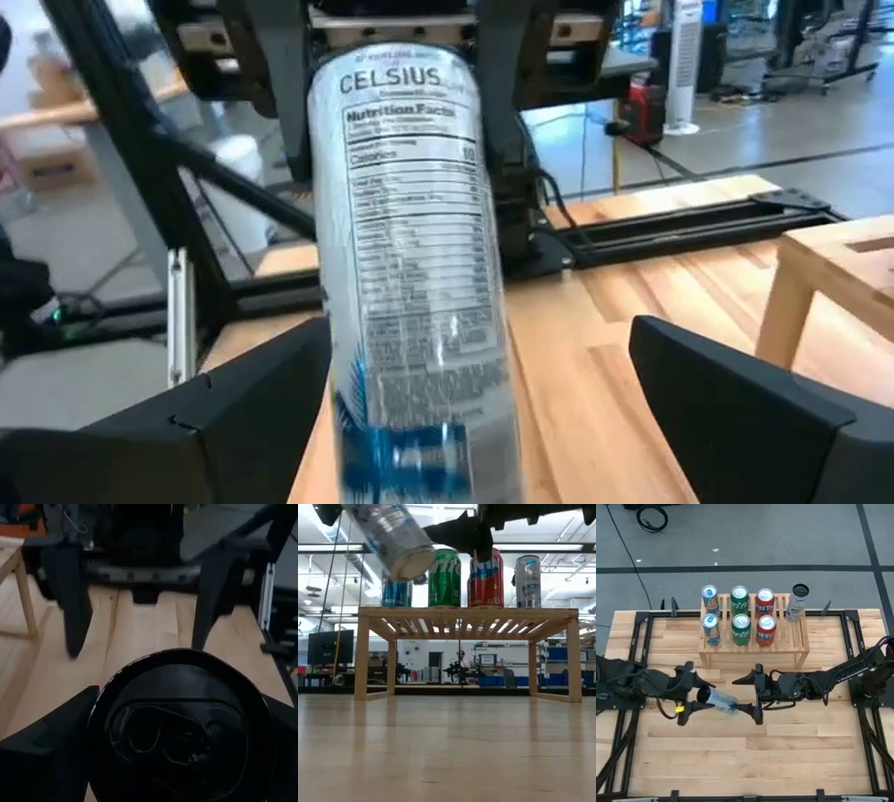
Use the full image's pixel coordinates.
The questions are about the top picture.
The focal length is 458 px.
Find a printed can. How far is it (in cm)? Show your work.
Location: (405, 267)
Edge pixels: (321, 284), (501, 268)
Size in the image = √((501 − 321)² + (284 − 268)²) = 181 px
True size ≈ 5.3 cm
Depth = focal length × true size ÷ size in the image = 458 × 5.3 ÷ 181 = 13.4 cm
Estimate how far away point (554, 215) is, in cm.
66.2
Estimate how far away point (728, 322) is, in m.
0.426
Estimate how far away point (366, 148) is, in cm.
12.7
